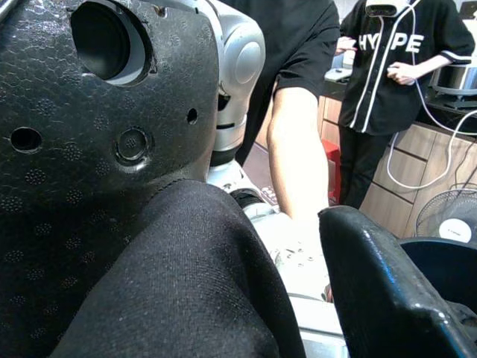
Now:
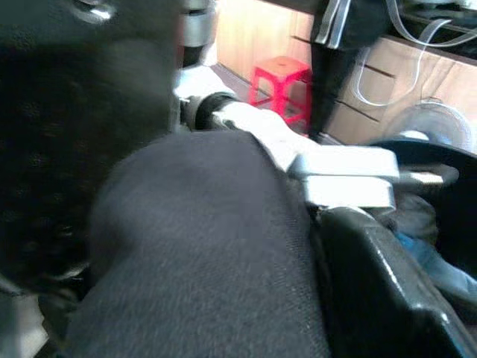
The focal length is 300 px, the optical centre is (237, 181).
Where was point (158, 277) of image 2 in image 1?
on the gripper
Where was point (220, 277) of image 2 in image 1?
moved
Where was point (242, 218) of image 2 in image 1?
moved
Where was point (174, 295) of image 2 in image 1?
on the gripper
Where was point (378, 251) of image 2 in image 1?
on the gripper
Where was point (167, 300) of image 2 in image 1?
on the gripper
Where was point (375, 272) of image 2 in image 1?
on the gripper
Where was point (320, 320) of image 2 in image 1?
on the gripper
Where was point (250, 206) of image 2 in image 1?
moved
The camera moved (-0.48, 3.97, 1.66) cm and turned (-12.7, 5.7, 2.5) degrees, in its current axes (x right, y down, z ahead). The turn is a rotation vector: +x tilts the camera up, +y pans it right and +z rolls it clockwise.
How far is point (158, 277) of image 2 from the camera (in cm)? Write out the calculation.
In image 1: it moves with the camera, so can't triangulate
Estimated depth: about 6.4 cm
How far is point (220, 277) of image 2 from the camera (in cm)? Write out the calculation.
In image 1: it moved, so can't triangulate
Estimated depth: about 6.3 cm
